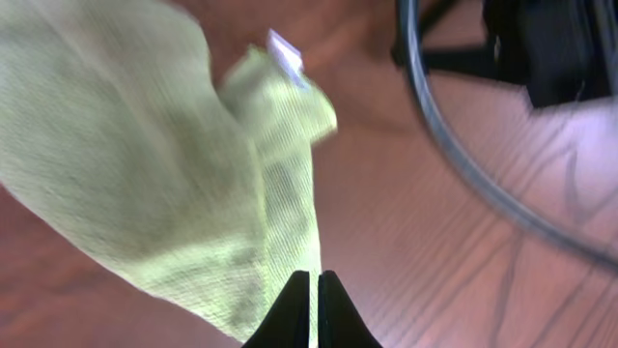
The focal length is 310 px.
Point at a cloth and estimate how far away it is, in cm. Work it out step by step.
Pixel: (157, 164)
Edge pixels: (96, 259), (207, 46)
Apparent size = sqrt((207 - 96)^2 + (259 - 46)^2) = 240 px
Physical size: about 14.1 cm
Depth = focal length * physical size / apparent size = 310 * 14.1 / 240 = 18.2 cm
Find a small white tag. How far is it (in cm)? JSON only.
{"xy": [284, 52], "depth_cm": 21.0}
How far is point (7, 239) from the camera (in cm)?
16.4
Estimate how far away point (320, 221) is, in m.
0.199
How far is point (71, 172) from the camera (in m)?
0.164
